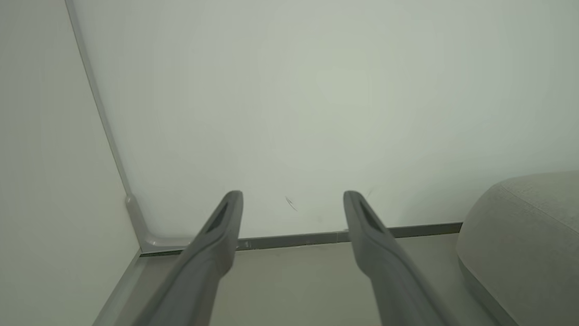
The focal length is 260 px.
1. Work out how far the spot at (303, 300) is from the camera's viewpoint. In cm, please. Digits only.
70.5
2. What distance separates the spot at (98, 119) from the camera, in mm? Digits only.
719
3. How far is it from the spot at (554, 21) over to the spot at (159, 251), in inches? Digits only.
54.9
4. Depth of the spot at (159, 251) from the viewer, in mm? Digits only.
830
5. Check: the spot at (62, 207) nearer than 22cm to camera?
No
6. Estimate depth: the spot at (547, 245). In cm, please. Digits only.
43.8
